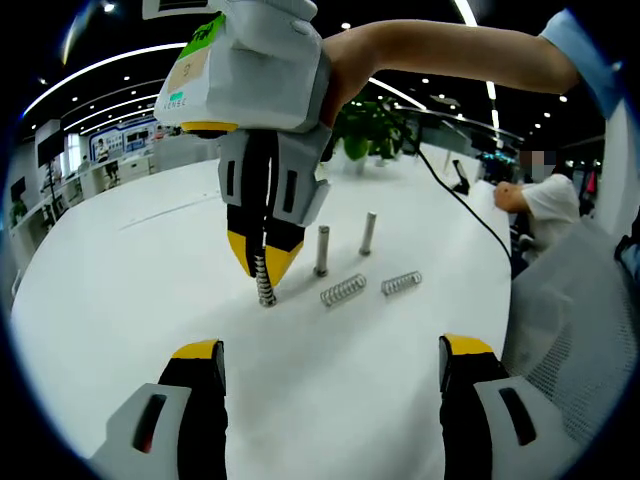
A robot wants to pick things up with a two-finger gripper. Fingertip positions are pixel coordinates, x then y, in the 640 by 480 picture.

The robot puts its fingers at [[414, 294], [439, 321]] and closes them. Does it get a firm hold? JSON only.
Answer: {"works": false, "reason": "misses"}

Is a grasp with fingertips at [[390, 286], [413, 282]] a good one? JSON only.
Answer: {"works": false, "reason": "too_narrow"}

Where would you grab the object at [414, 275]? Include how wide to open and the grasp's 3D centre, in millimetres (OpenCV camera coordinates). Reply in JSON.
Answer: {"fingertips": [[394, 275], [410, 293]], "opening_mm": 34, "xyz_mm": [87, 49, 237]}

